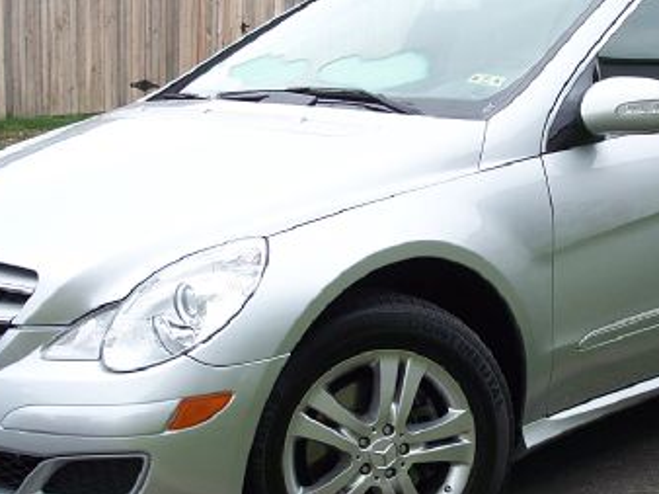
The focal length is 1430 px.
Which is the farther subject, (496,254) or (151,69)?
(151,69)

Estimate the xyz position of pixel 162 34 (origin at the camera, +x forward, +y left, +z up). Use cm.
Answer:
(1898, 215, 275)

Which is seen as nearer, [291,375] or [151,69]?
[291,375]

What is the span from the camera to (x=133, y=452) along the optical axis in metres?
3.35

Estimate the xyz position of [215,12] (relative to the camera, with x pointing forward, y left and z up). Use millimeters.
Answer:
(19419, 1507, 3109)

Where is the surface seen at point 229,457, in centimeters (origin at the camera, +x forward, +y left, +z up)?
(342, 24, -50)

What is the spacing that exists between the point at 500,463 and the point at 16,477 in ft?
4.20

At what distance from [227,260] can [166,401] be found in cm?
37

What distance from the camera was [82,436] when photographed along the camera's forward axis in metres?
3.35

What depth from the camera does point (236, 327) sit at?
134 inches

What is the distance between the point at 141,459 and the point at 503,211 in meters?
1.24

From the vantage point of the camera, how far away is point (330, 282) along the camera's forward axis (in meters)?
3.53

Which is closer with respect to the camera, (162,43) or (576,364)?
(576,364)

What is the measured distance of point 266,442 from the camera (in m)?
3.48

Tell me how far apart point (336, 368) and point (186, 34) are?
16.0 m

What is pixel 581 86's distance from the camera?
4287 millimetres

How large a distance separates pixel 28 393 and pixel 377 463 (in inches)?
34.9

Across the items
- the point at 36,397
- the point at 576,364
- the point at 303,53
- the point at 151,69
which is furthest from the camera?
the point at 151,69

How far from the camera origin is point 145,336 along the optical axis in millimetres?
3407

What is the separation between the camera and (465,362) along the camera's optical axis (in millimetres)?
3771

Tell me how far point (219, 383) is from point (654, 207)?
5.36 feet

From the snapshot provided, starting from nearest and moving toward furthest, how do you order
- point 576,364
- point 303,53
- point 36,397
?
point 36,397 < point 576,364 < point 303,53

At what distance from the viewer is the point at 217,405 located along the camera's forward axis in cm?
338
